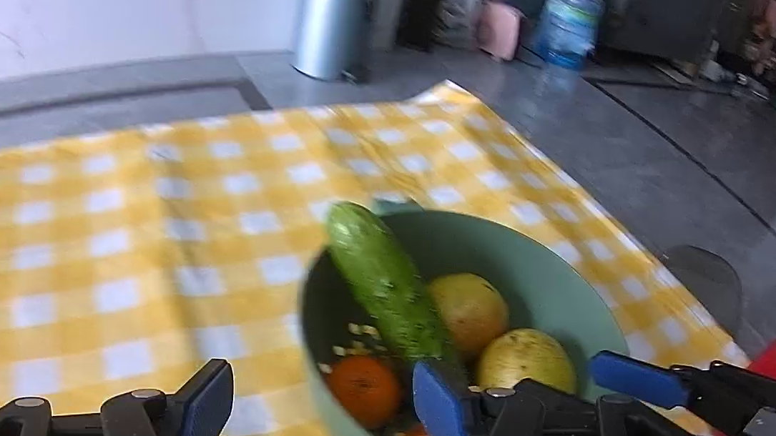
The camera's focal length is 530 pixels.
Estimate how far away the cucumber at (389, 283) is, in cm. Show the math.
Actual size ≈ 3.7 cm
Edge pixels: (359, 303), (417, 267)
Apparent size = √((417 − 359)² + (303 − 267)²) = 68 px
Depth = focal length × actual size ÷ apparent size = 530 × 3.7 ÷ 68 = 28.8 cm
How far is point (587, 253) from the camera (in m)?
0.465
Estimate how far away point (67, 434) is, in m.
0.087
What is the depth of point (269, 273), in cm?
39.3
